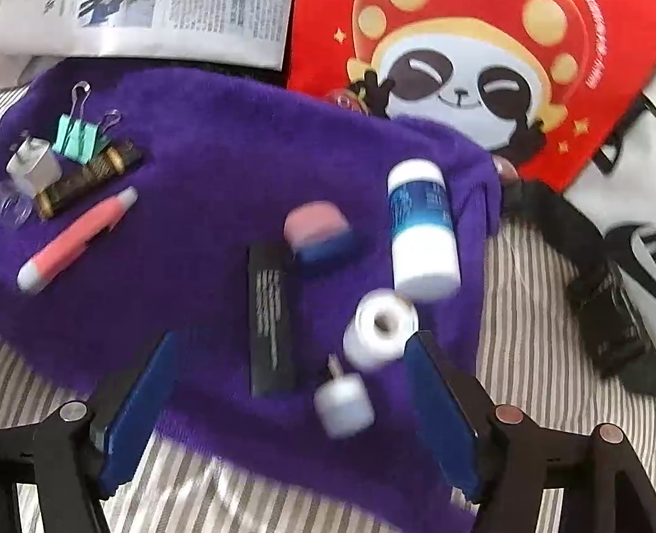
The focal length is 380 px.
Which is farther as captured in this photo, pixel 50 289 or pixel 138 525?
pixel 50 289

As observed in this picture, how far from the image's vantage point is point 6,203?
174mm

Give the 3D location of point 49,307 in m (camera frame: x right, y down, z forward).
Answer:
(-0.151, 0.026, 0.169)

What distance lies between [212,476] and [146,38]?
0.877 feet

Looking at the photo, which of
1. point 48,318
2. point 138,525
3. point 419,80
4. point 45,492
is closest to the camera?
point 45,492

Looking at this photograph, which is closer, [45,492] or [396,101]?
[45,492]

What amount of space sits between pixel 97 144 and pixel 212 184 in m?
0.090

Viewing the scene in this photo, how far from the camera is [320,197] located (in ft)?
0.759

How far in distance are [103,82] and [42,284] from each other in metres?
0.164

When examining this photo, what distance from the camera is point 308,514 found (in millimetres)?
151

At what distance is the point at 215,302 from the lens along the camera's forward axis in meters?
0.191

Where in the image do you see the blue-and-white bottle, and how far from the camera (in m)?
(422,228), 0.192 m

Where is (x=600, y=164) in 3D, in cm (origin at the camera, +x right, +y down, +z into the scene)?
(20.0, -6.8, 22.0)

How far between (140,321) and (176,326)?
0.020 m

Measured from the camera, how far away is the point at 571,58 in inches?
6.56

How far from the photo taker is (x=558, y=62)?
0.172 metres

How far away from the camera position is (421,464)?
6.41 inches

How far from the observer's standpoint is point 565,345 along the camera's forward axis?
8.60 inches
